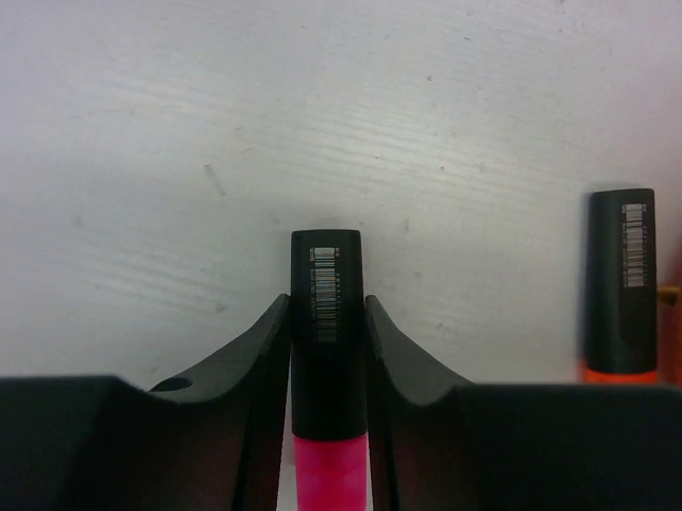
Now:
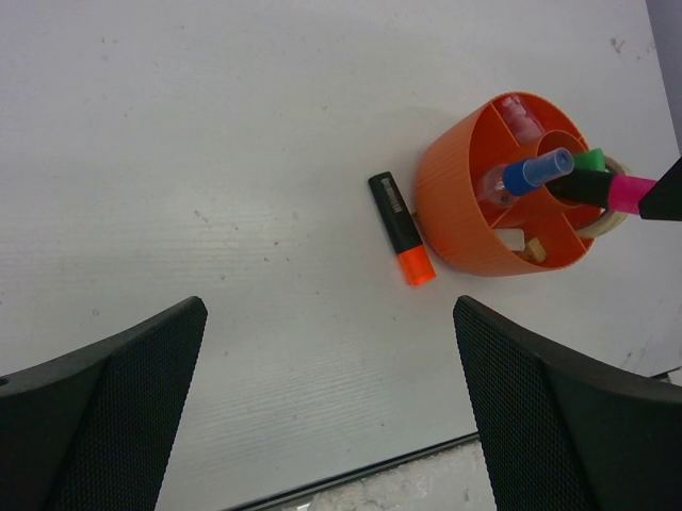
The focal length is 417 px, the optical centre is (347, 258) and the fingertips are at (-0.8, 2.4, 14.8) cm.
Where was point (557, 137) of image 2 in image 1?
out of view
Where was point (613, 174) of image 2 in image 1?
out of view
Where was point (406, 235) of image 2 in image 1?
[627, 344]
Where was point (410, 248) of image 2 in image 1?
[626, 373]
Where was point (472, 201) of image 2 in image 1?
out of view
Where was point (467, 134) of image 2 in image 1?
out of view
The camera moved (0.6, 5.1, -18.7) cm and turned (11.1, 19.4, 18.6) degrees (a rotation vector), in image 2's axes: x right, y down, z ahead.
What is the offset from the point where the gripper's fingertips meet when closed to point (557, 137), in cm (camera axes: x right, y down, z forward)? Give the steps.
In image 1: out of view, so can't triangulate
Depth by eye ≈ 31.9 cm
Right of the camera ≈ 16.3 cm
Down from the camera ≈ -9.4 cm
From the fingertips = (right, down, depth) - fingertips = (16.3, -9.4, 31.9) - (-0.8, 2.4, 14.8) = (17.1, -11.8, 17.1) cm
Between the fingers? no
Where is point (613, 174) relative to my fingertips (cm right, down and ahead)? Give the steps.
In image 1: out of view, so can't triangulate
Depth by eye ≈ 29.3 cm
Right of the camera ≈ 18.9 cm
Down from the camera ≈ -6.0 cm
From the fingertips = (right, down, depth) - fingertips = (18.9, -6.0, 29.3) - (-0.8, 2.4, 14.8) = (19.7, -8.4, 14.5) cm
Between the fingers? no
